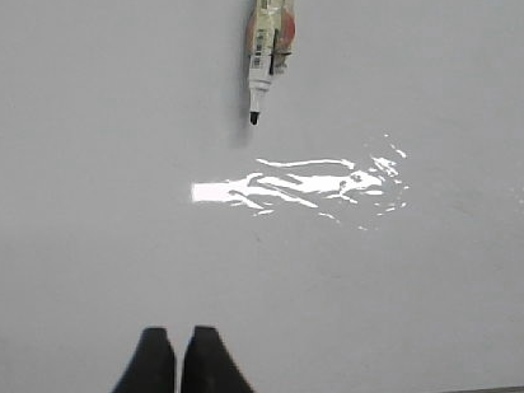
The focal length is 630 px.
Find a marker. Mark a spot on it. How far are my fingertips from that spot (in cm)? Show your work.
Where the fingertips would meet: pixel (176, 373), depth: about 11.6 cm
Marker: pixel (270, 22), depth: about 37.6 cm
Ahead = object depth - fingertip depth = 37.6 - 11.6 = 26.0 cm
Right of the fingertips: about 5.5 cm
Down from the fingertips: about -13.6 cm
Total distance = sqrt(ahead^2 + right^2 + down^2) = sqrt(26.0^2 + 5.5^2 + (-13.6)^2) = 29.9 cm
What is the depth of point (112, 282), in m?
0.391
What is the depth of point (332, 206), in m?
0.397
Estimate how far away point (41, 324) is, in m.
0.388
